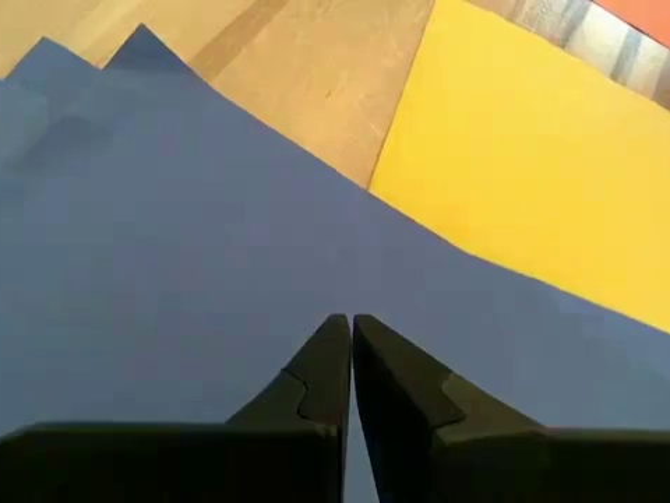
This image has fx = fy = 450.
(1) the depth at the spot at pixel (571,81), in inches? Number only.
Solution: 10.1
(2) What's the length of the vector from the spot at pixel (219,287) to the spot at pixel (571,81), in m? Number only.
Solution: 0.220
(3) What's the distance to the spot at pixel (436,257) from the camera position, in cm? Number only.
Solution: 19.7
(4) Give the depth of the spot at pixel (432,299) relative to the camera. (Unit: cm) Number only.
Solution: 19.0
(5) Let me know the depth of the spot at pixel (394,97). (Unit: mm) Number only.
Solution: 216
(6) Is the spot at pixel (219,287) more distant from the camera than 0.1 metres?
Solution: yes
